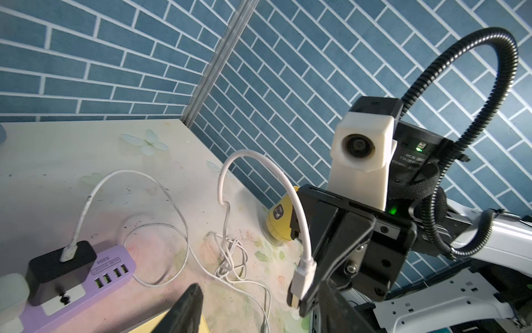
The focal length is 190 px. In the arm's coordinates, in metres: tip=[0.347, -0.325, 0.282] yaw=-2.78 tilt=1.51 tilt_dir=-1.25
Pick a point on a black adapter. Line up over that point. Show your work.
Black adapter: pixel (52, 276)
Going straight down, the gripper lands: below the image
Gap right in the image ≈ -0.116 m
Gap up in the image ≈ 0.056 m
Image right, in the arm's axes = (cos(yaw), sin(yaw)) = (cos(-2.78), sin(-2.78)) = (-0.935, -0.354)
Image up, in the arm's axes = (-sin(yaw), cos(yaw)) = (0.354, -0.935)
Move = gap right × image right + gap up × image up = -0.116 × (-0.935, -0.354) + 0.056 × (0.354, -0.935) = (0.128, -0.011) m
New position = tip + move = (0.347, -0.325) + (0.128, -0.011) = (0.475, -0.336) m
Length of the move = √(0.128² + (-0.011)²) = 0.128 m
Lined up before moving (within 0.02 m)? 0.128 ≥ 0.02, so no
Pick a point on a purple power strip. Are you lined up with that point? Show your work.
Purple power strip: pixel (113, 259)
Going straight down, the gripper lands: below the image
Gap right in the image ≈ -0.083 m
Gap up in the image ≈ 0.116 m
Image right, in the arm's axes = (cos(yaw), sin(yaw)) = (cos(-2.78), sin(-2.78)) = (-0.935, -0.354)
Image up, in the arm's axes = (-sin(yaw), cos(yaw)) = (0.354, -0.935)
Move = gap right × image right + gap up × image up = -0.083 × (-0.935, -0.354) + 0.116 × (0.354, -0.935) = (0.119, -0.079) m
New position = tip + move = (0.347, -0.325) + (0.119, -0.079) = (0.466, -0.404) m
Length of the move = √(0.119² + (-0.079)²) = 0.143 m
Lined up (within 0.02 m)? 0.143 ≥ 0.02, so no
